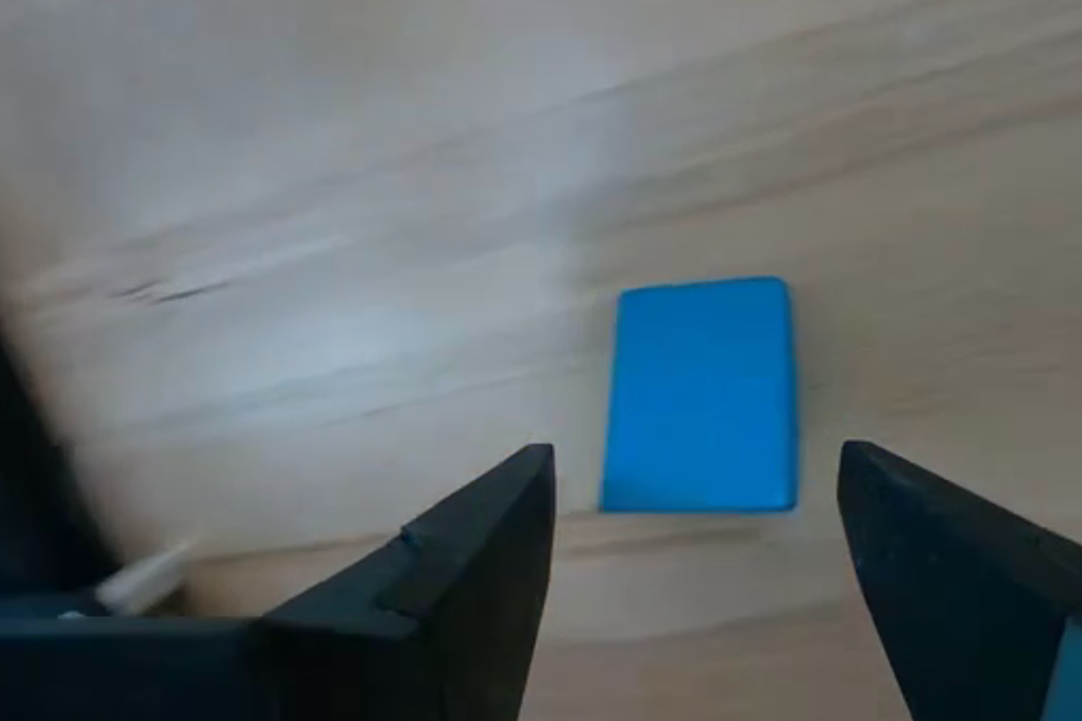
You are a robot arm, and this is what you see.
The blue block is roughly 0.031 metres across.
